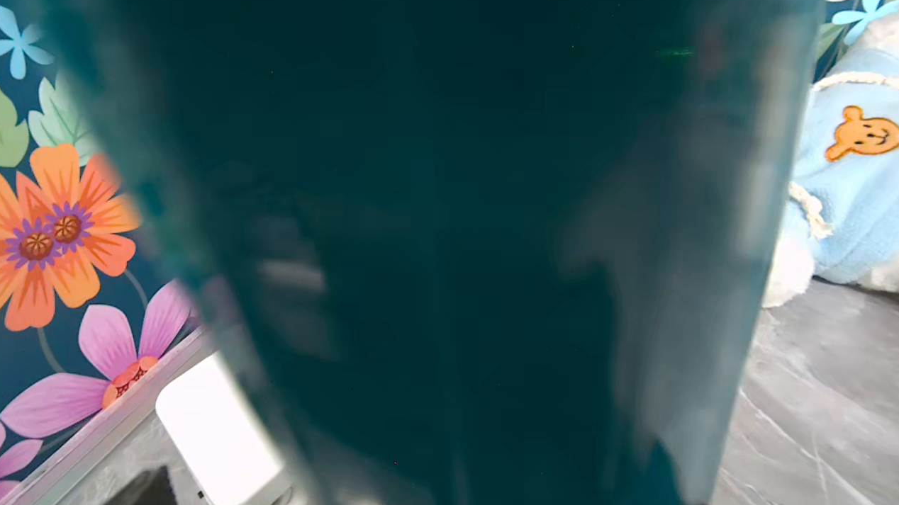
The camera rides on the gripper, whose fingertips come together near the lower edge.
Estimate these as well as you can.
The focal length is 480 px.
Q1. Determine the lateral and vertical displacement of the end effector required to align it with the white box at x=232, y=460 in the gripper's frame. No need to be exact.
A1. left: 7 centimetres, then down: 7 centimetres

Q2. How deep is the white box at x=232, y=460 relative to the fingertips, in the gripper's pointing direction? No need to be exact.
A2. around 6 centimetres

